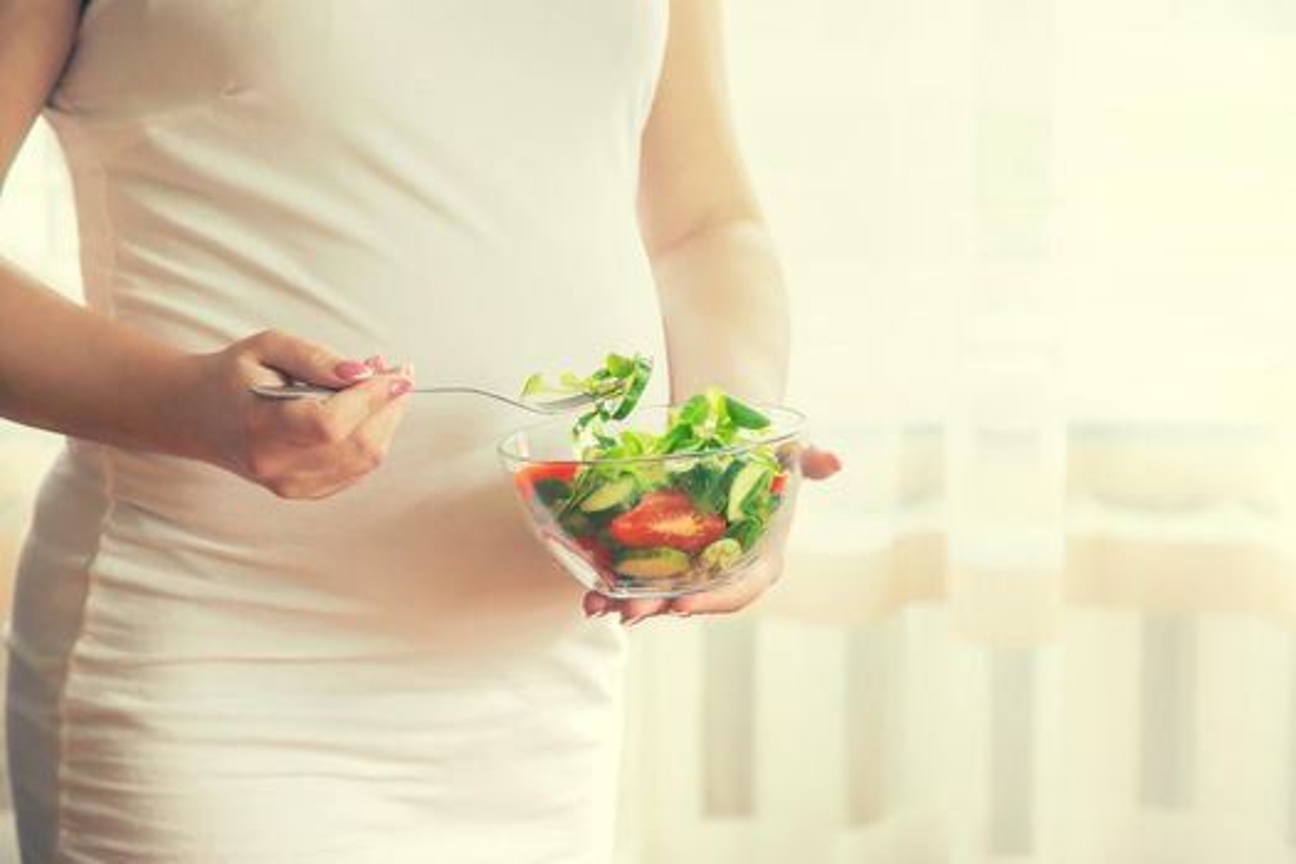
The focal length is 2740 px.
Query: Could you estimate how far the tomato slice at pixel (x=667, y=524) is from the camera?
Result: 1.41 metres
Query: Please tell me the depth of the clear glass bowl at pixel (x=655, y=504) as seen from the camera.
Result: 1.41 metres
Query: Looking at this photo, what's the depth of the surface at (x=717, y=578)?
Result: 1.45 metres
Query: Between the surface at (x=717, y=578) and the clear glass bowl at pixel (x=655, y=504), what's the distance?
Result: 0.07 metres
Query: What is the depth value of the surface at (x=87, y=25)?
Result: 1.47 metres
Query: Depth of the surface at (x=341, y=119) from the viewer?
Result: 1.50 metres
